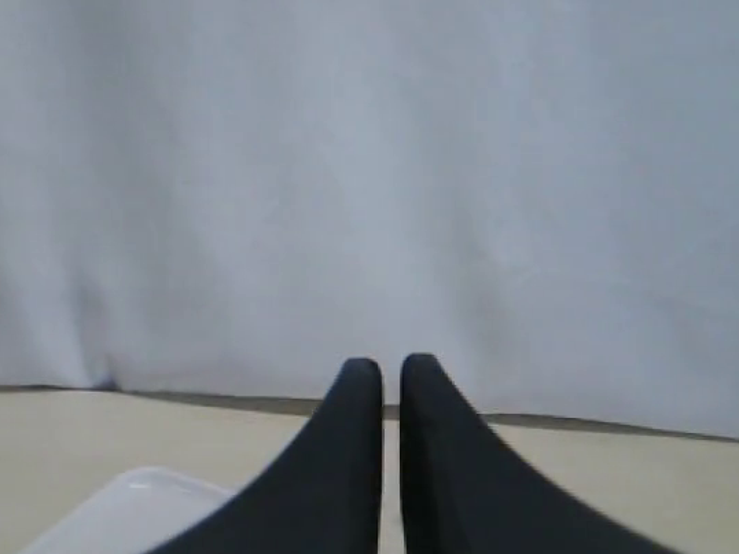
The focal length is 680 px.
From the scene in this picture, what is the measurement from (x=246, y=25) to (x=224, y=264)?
23.8 cm

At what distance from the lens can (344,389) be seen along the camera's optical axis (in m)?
0.10

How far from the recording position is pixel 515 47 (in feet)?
1.94

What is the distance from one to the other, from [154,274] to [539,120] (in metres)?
0.42

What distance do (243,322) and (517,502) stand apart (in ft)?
2.20

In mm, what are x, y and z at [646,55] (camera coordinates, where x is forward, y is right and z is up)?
(586, 240, 192)

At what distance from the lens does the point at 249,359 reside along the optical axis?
2.428 feet

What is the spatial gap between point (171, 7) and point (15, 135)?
0.21m

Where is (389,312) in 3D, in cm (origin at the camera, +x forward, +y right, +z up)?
(70.4, 2.1, -3.7)

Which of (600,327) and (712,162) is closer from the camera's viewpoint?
(712,162)

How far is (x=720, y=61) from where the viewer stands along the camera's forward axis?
584mm

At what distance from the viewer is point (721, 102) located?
59.8cm

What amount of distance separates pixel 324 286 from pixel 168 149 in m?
0.21

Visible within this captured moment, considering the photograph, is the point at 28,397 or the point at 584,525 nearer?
the point at 584,525

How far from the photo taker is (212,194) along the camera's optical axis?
2.206 feet

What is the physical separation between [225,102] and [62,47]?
0.16 meters

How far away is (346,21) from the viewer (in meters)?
0.59

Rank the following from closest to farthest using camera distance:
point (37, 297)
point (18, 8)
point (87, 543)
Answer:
point (87, 543)
point (18, 8)
point (37, 297)

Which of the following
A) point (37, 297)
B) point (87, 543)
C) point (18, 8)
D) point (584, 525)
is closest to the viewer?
point (584, 525)

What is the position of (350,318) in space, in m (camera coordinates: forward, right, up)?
(0.711, -0.019, -0.043)

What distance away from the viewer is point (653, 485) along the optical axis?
65.3 centimetres

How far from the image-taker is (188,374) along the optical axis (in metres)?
0.76

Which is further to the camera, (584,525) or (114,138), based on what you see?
(114,138)
